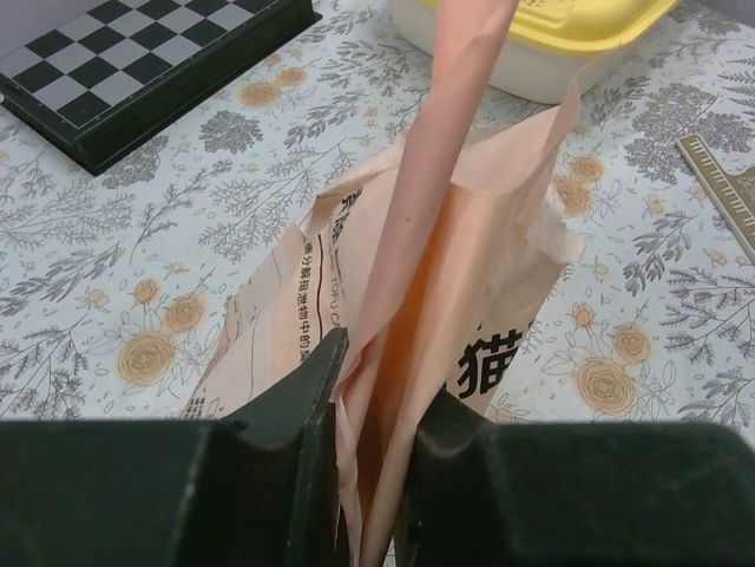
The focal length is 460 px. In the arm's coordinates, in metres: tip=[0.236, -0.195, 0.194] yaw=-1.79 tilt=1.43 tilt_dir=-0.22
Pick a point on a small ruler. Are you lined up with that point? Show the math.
Small ruler: pixel (733, 191)
Where the gripper would land, going straight down: (360, 459)
Offset right in the picture ~ 0.319 m
Offset up in the picture ~ 0.220 m
Picture right, in the arm's axes = (cos(yaw), sin(yaw)) = (cos(-1.79), sin(-1.79)) = (-0.217, -0.976)
Picture up, in the arm's axes = (-sin(yaw), cos(yaw)) = (0.976, -0.217)
Move = offset right * picture right + offset up * picture up = 0.319 * (-0.217, -0.976) + 0.220 * (0.976, -0.217) = (0.145, -0.359) m
Goal = tip + move = (0.236, -0.195) + (0.145, -0.359) = (0.381, -0.554) m
Length of the move = sqrt(0.145**2 + (-0.359)**2) = 0.387 m
Lined up (within 0.02 m)? 0.387 >= 0.02, so no
